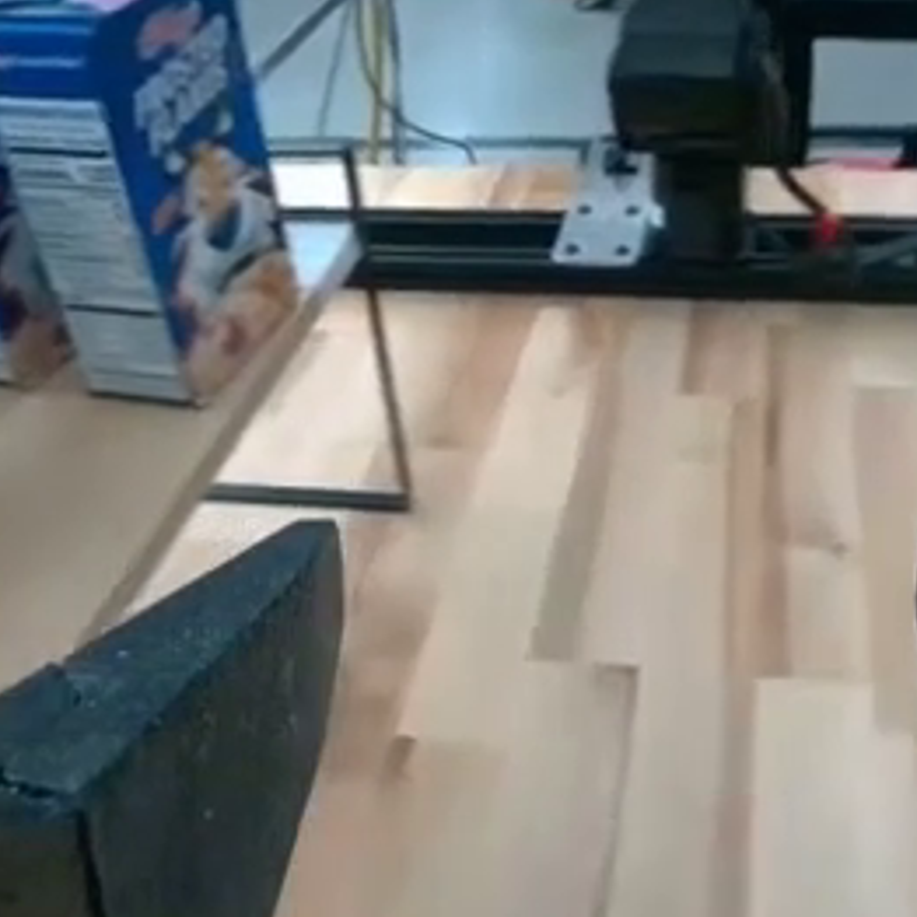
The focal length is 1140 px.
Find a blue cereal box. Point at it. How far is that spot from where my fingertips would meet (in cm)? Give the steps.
Where the fingertips would meet: at (636, 569), depth ≈ 11.0 cm
Blue cereal box: at (113, 61), depth ≈ 29.4 cm
Forward = object depth - fingertip depth = 29.4 - 11.0 = 18.4 cm
Right of the fingertips ≈ -11.9 cm
Down from the fingertips ≈ -10.0 cm
Distance = √(forward² + right² + down²) = √(18.4² + (-11.9)² + (-10.0)²) = 24.1 cm
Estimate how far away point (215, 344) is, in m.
0.354
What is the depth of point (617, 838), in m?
0.381
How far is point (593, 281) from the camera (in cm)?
67.6
